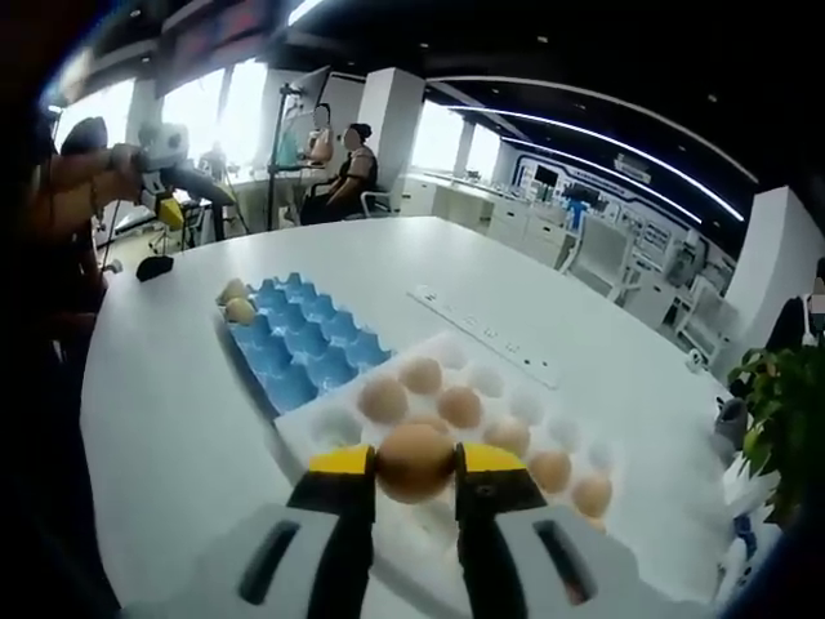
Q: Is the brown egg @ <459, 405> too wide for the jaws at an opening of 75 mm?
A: no
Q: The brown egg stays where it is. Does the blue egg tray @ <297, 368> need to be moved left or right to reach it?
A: right
